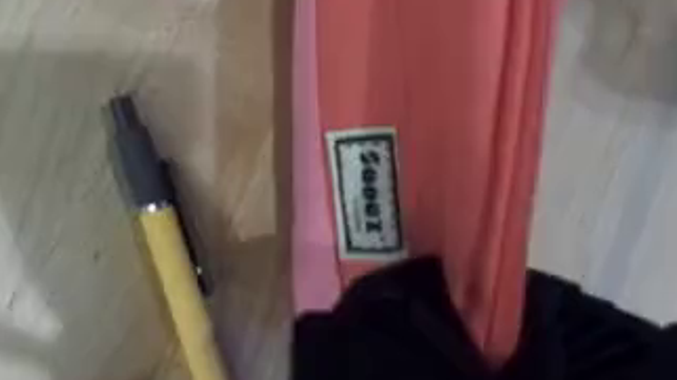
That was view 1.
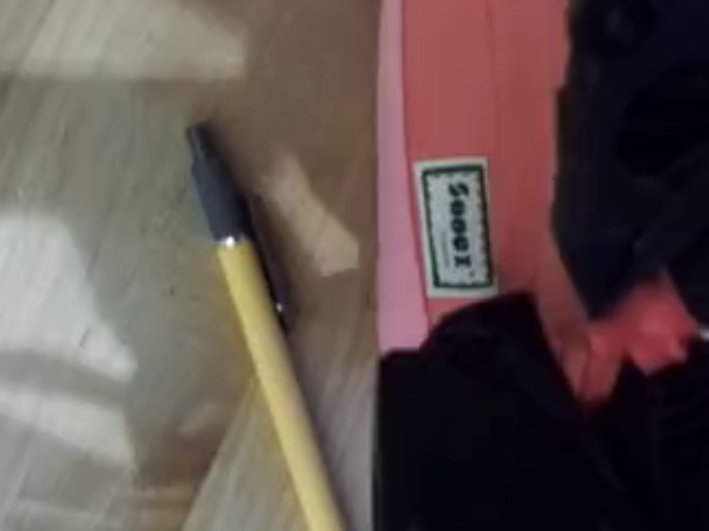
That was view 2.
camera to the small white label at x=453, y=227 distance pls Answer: ~20.0 cm.
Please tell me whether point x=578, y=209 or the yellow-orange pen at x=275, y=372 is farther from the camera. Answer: The yellow-orange pen at x=275, y=372.
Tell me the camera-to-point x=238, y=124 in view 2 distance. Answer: ~22.9 cm.
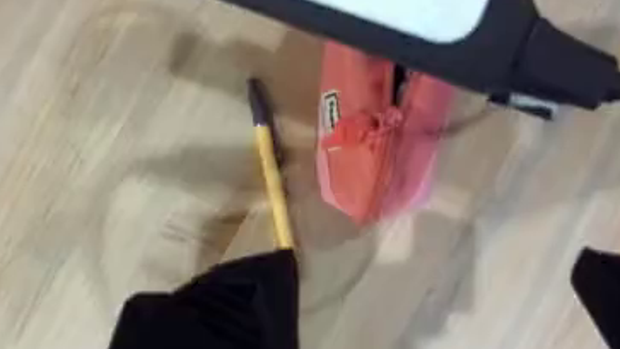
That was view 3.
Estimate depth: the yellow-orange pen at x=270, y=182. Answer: ~42.9 cm.
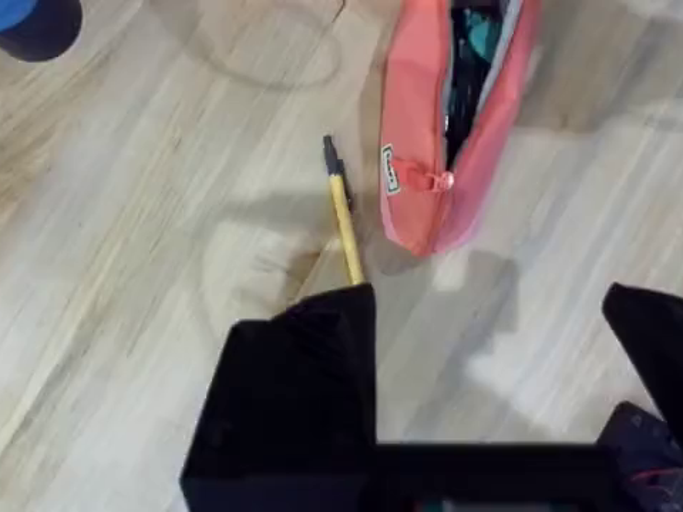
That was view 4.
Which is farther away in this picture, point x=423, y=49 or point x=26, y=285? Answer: Point x=26, y=285.
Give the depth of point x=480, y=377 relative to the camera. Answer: ~43.5 cm.
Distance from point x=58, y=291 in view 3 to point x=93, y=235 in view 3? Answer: ~4.5 cm.
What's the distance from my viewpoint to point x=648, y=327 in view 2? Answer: ~13.5 cm.
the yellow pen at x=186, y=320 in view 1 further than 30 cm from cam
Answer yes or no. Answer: No.
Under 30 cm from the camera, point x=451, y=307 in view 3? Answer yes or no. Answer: No.
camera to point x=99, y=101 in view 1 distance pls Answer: ~22.0 cm.
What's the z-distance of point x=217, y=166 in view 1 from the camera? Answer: ~23.5 cm.
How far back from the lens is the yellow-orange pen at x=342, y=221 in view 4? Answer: ~42.6 cm.
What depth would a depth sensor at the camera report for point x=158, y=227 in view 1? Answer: ~21.8 cm.
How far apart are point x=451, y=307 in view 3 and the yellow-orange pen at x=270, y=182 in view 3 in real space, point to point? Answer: ~15.6 cm.
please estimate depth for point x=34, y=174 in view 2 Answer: ~21.0 cm.
